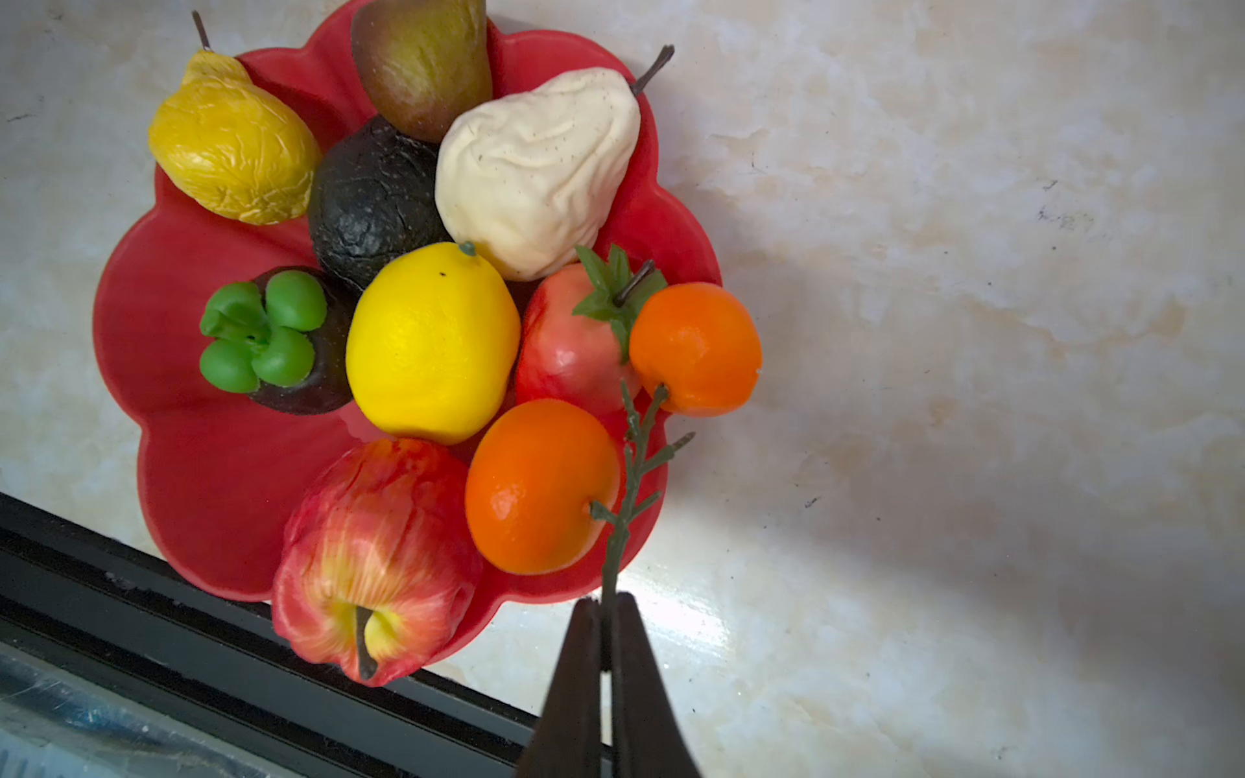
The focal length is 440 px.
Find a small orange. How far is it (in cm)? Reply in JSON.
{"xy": [555, 528], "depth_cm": 11.9}
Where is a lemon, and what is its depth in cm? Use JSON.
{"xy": [434, 328], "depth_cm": 15.4}
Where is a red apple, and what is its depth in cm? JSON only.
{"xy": [382, 565], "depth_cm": 12.8}
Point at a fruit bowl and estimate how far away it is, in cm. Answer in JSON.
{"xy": [231, 460], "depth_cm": 19.5}
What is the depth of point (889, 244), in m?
0.217
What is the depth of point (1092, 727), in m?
0.198
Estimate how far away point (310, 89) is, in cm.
19.6
